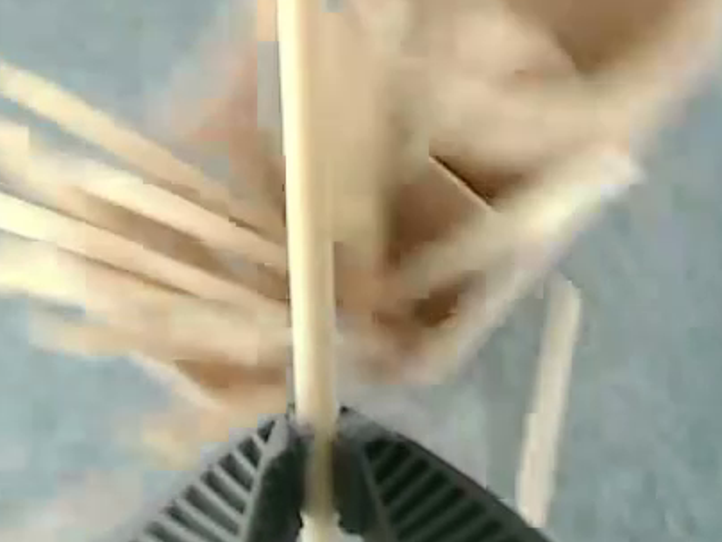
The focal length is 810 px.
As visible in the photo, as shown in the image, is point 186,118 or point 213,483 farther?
point 186,118

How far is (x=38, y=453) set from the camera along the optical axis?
1.058ft

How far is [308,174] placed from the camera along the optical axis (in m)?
0.112

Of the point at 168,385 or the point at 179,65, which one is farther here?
the point at 179,65

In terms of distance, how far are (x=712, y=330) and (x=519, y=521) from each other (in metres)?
0.250

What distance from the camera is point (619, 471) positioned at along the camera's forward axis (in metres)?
0.306

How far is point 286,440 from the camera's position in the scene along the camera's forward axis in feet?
0.383

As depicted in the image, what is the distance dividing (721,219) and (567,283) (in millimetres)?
69

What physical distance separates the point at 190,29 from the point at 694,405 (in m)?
0.271

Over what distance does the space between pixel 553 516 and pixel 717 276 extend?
0.118 m

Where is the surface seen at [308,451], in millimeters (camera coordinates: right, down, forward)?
(-8, 28, 126)

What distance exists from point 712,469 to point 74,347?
0.258 meters

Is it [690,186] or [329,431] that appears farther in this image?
[690,186]

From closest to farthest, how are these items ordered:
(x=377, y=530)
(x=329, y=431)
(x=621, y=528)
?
(x=377, y=530) → (x=329, y=431) → (x=621, y=528)

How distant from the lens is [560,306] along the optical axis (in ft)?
1.068

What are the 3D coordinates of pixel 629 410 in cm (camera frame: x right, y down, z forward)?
(10.5, 5.4, 31.2)

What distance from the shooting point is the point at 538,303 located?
0.327 m

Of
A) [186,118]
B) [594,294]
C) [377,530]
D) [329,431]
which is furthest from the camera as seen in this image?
[186,118]

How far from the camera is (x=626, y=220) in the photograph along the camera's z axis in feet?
1.097

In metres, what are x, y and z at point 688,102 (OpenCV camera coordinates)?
(0.140, -0.072, 0.348)

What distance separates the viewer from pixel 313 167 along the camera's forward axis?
112 mm

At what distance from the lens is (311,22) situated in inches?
4.12

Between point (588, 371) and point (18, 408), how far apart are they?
23.0cm
